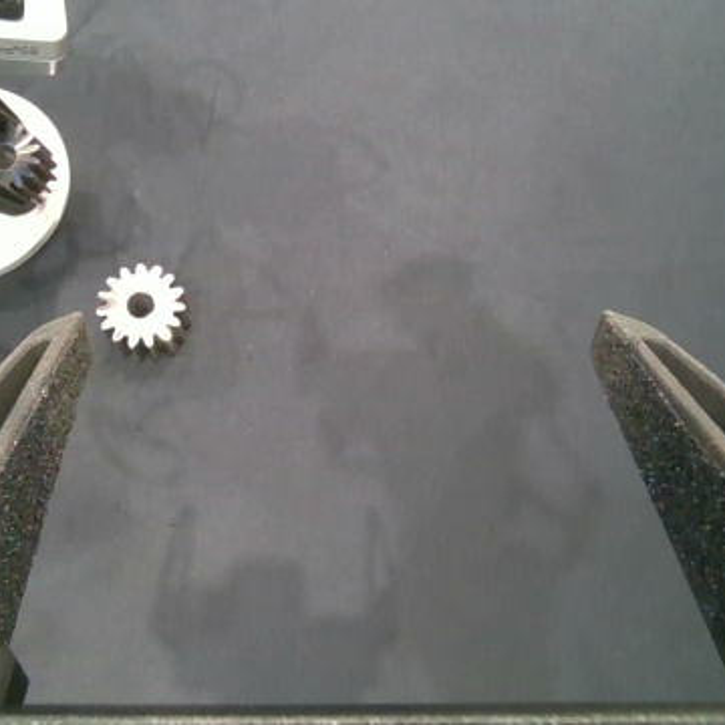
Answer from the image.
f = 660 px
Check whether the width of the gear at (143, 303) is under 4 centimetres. Nope
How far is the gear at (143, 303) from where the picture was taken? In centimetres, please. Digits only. 39
